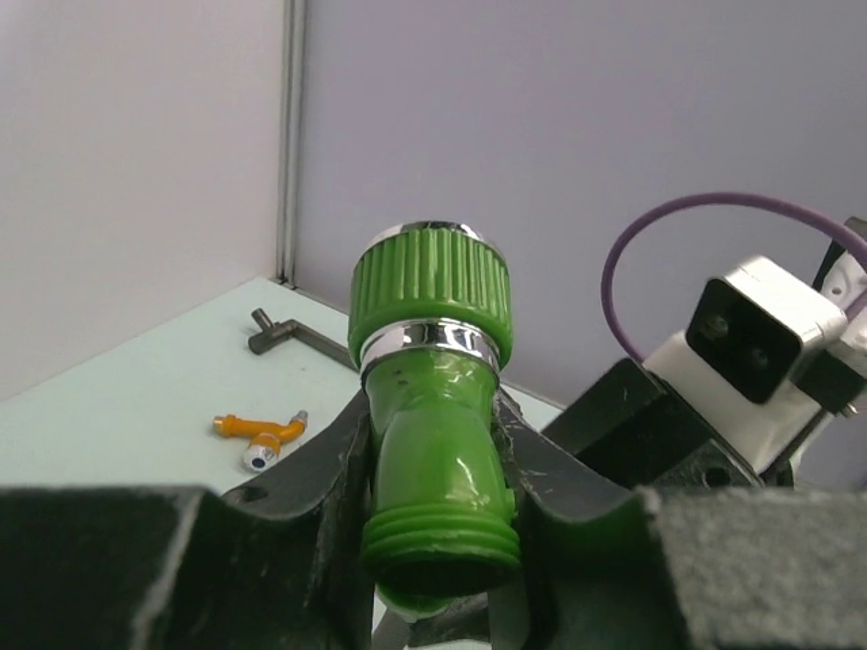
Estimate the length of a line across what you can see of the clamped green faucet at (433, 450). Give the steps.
Real span ≈ 7.3 cm
Opposite edges: (426, 222), (439, 597)
Span in pixels = √((439 − 426)² + (597 − 222)²) = 375 px
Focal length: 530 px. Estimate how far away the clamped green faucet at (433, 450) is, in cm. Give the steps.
Depth = focal length × real span ÷ span in pixels = 530 × 7.3 ÷ 375 = 10.3 cm
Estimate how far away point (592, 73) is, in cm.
68.8
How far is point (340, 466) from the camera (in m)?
0.087
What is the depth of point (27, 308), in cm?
61.7
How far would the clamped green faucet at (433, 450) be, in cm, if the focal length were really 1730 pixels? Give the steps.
Depth = focal length × real span ÷ span in pixels = 1730 × 7.3 ÷ 375 = 33.7 cm
